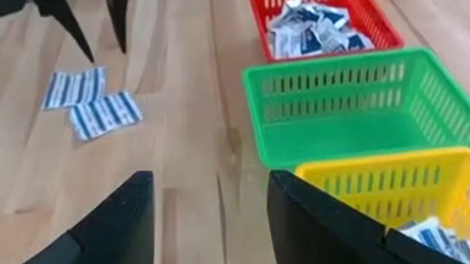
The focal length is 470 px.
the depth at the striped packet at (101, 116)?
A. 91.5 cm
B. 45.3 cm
B
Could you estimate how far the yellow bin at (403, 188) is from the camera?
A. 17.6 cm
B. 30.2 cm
B
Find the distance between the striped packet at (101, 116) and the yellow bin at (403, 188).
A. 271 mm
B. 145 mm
A
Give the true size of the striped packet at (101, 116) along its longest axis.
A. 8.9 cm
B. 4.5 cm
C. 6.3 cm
C
